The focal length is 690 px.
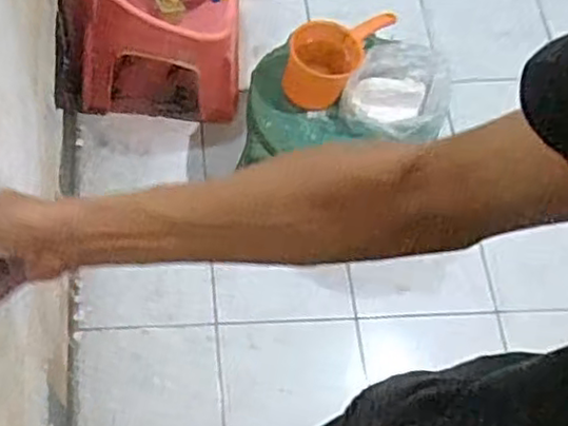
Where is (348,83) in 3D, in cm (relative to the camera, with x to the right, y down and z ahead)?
(11.2, -24.4, 138.5)

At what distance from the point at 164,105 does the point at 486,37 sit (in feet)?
2.67

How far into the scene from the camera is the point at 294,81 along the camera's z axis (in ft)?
4.47

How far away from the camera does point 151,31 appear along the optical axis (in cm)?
137.5

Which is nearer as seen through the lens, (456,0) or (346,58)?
(346,58)

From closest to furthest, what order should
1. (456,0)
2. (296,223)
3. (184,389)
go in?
1. (296,223)
2. (184,389)
3. (456,0)

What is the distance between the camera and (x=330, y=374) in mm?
1439

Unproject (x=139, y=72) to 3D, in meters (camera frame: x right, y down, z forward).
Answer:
(-0.314, -0.303, 1.470)

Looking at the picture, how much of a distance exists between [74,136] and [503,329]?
1.00 meters

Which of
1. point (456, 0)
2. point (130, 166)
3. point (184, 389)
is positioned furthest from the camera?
point (456, 0)

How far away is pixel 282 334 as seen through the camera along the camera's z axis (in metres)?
1.44

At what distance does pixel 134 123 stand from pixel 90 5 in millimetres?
324

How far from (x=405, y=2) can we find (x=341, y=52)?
0.55m

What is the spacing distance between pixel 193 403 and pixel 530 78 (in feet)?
3.69

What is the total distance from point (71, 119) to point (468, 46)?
97.4 centimetres

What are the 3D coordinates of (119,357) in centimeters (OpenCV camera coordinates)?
(-33.3, 29.4, 134.8)

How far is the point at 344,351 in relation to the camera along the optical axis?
4.769 feet

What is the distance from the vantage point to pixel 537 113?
1.203 ft

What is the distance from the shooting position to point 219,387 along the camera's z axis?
4.530 feet

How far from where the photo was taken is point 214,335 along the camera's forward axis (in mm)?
1412

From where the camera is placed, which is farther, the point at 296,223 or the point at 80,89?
the point at 80,89

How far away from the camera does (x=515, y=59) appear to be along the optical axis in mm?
1801

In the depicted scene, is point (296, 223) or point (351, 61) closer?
point (296, 223)
